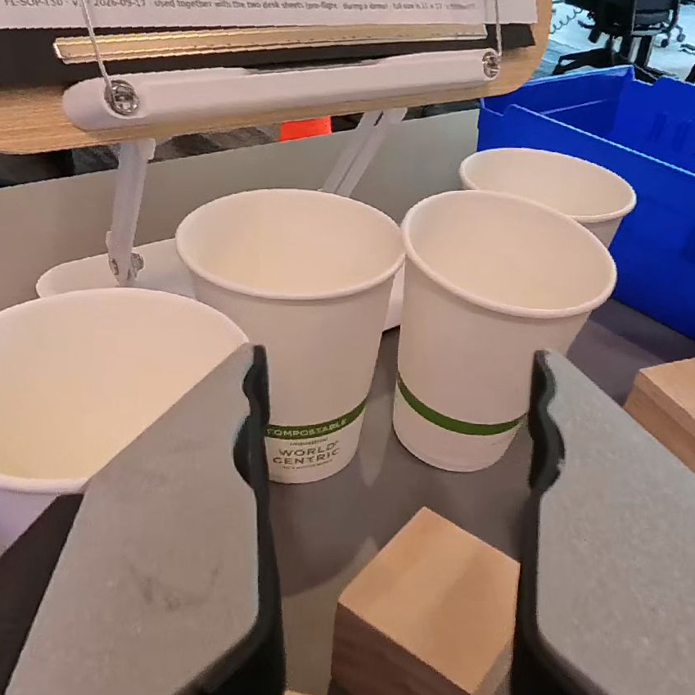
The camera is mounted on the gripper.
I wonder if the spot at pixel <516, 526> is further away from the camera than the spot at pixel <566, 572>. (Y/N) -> Y
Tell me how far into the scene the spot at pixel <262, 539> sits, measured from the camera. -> ~0.083m
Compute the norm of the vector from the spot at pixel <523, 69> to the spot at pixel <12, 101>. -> ~0.269m
